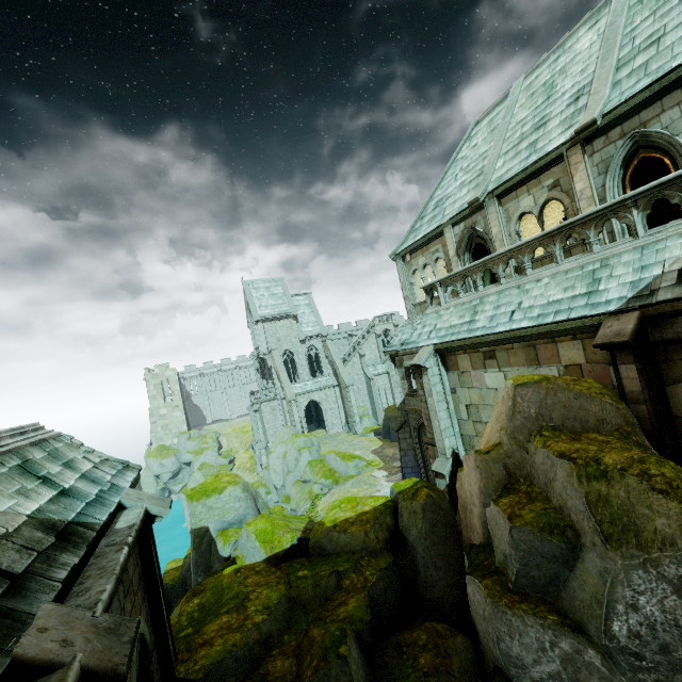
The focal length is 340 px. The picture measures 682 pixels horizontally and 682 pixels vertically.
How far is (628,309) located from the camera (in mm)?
7367

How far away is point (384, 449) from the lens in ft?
103

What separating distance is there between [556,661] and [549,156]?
13462mm

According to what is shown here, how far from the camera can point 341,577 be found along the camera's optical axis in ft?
28.2

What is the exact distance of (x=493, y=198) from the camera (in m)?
13.8

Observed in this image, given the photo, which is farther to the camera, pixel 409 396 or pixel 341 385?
pixel 341 385

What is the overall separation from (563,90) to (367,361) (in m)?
37.0

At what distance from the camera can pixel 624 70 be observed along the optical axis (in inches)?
403

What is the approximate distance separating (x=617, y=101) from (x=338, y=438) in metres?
35.5

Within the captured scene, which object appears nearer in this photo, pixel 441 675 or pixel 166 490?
pixel 441 675

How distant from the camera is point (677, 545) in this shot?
474 centimetres

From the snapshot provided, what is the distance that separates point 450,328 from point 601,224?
5.56 m

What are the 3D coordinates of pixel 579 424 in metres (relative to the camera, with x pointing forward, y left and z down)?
(7.10, -4.96, 1.74)

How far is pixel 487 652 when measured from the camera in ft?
22.8

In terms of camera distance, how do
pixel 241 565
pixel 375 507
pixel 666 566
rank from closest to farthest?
pixel 666 566 < pixel 241 565 < pixel 375 507

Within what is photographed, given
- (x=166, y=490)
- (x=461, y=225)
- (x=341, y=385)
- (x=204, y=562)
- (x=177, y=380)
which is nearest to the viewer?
(x=204, y=562)

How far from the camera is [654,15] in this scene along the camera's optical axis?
1017 centimetres

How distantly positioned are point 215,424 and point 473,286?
213ft

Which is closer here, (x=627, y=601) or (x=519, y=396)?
(x=627, y=601)

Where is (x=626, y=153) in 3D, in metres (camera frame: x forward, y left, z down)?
(9.78, -8.18, -5.36)

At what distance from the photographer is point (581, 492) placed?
571 cm

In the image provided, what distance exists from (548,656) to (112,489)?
26.3 ft

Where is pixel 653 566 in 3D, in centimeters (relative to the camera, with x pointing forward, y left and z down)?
(485, -445, 321)
